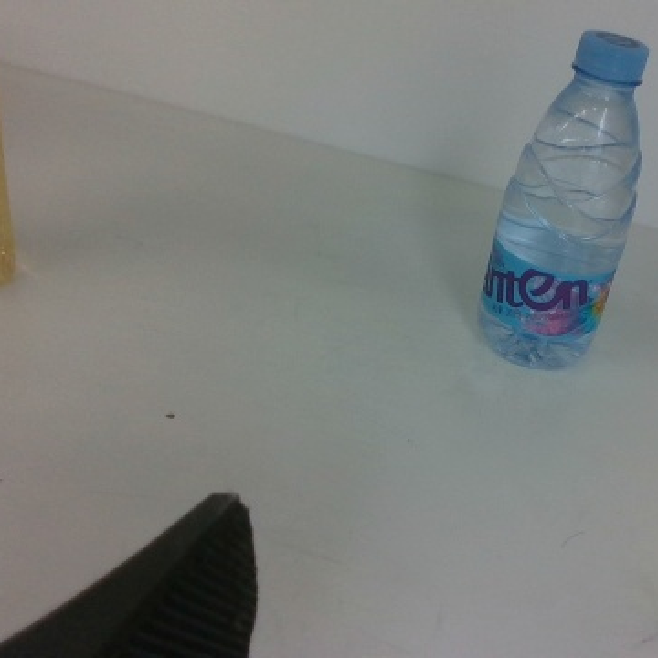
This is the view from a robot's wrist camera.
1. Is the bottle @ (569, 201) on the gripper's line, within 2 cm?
No.
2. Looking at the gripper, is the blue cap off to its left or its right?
Right.
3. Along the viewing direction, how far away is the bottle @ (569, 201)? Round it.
Approx. 38 cm.
